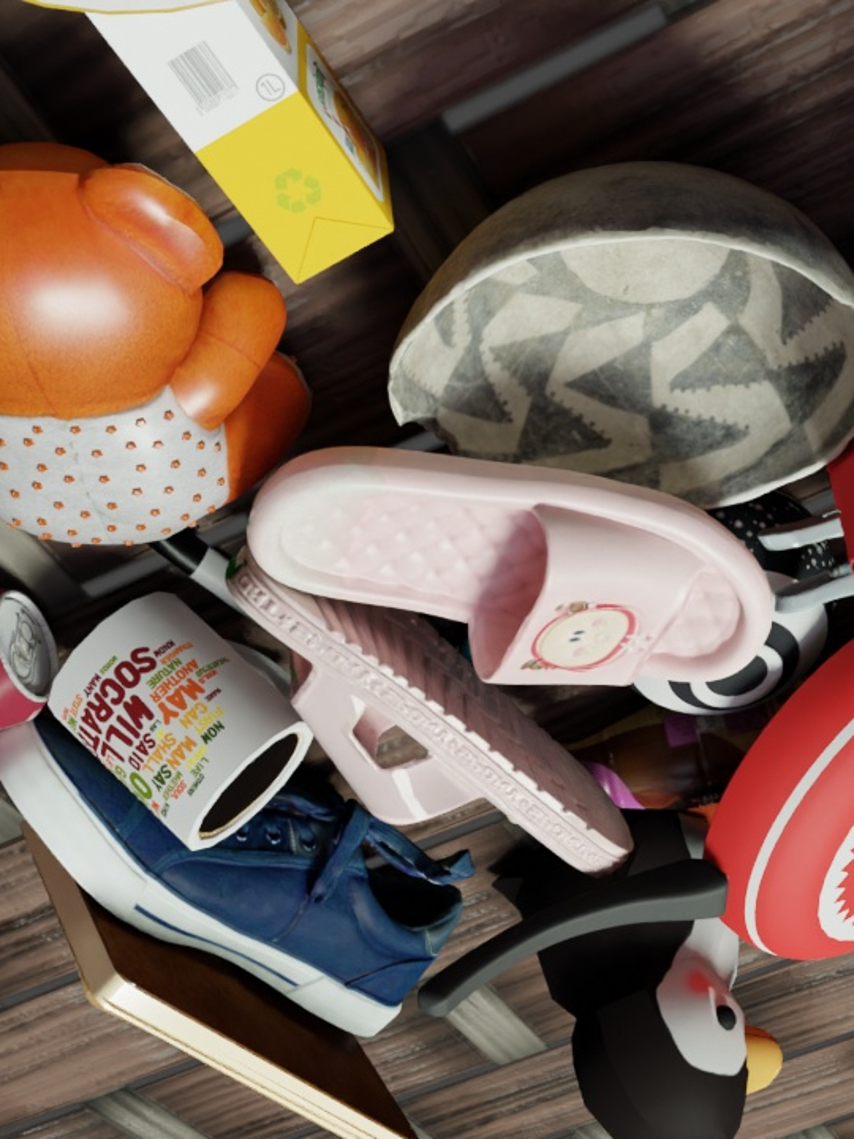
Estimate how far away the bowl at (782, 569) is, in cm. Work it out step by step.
Edge pixels: (791, 495), (692, 715)
Actual size parallel to the image plane ≈ 11.3 cm
Apparent size = √((791 - 692)² + (715 - 495)²) = 241 px
Focal length ≈ 1450 px
Depth = focal length × actual size / apparent size = 1450 × 11.3 / 241 = 68.0 cm
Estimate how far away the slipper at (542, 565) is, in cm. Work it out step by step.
Edge pixels: (247, 542), (774, 605)
Actual size parallel to the image plane ≈ 21.3 cm
Apparent size = √((774 - 247)² + (605 - 542)²) = 531 px
Depth = focal length × actual size / apparent size = 1450 × 21.3 / 531 = 58.2 cm
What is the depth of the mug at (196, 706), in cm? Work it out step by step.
Edge pixels: (93, 629), (269, 800)
Actual size parallel to the image plane ≈ 11.1 cm
Apparent size = √((269 - 93)² + (800 - 629)²) = 245 px
Depth = focal length × actual size / apparent size = 1450 × 11.1 / 245 = 65.7 cm
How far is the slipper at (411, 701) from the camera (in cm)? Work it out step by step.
Edge pixels: (247, 560), (621, 863)
Actual size parallel to the image plane ≈ 22.0 cm
Apparent size = √((621 - 247)² + (863 - 560)²) = 481 px
Depth = focal length × actual size / apparent size = 1450 × 22.0 / 481 = 66.3 cm
